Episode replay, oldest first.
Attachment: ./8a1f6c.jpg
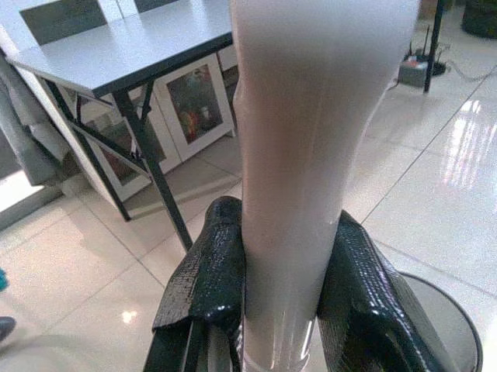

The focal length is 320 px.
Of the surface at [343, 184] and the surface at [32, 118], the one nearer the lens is the surface at [343, 184].
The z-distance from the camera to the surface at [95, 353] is 83.3 centimeters.
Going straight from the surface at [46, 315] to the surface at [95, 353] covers 24.7 centimeters.
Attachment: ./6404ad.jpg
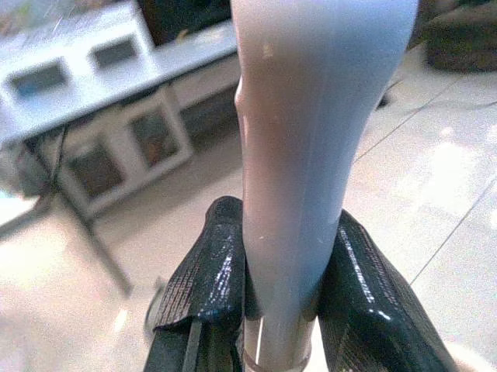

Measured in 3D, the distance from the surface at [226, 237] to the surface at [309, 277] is 1.9 centimeters.
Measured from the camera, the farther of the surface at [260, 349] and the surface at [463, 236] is the surface at [463, 236].
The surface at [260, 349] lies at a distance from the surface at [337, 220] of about 4.5 centimeters.
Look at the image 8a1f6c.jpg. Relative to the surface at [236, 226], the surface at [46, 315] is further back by 88.3 centimeters.
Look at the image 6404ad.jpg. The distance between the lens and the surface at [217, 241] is 6.4 centimeters.
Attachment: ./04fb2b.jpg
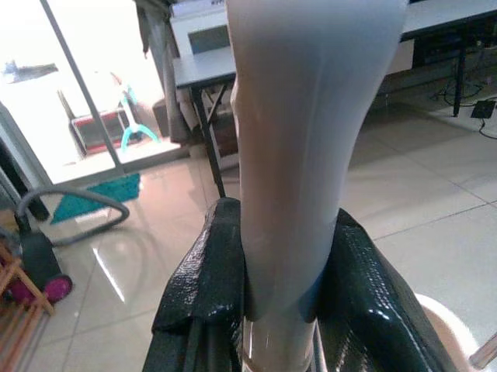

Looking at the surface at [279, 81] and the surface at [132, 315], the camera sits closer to the surface at [279, 81].
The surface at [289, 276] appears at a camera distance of 6.3 centimeters.
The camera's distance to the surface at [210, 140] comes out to 101.2 centimeters.
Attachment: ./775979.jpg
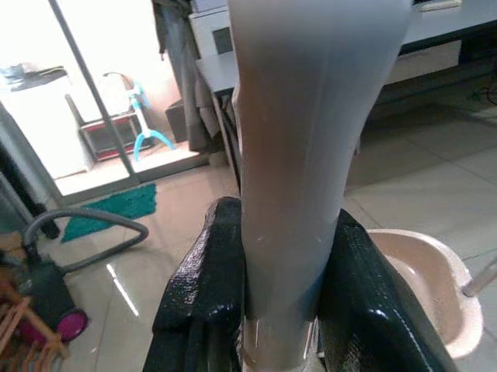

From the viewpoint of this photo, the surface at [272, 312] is 7.2 centimeters away.
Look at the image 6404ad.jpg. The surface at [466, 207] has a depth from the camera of 108.5 centimeters.
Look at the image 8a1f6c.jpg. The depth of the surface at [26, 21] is 85.9 centimeters.
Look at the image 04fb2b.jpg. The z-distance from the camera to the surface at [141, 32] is 158.8 centimeters.
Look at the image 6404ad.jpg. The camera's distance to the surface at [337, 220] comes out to 6.2 centimeters.
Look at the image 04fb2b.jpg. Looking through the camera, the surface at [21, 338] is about 101.8 centimeters away.
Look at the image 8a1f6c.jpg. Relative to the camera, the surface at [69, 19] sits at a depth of 92.0 centimeters.
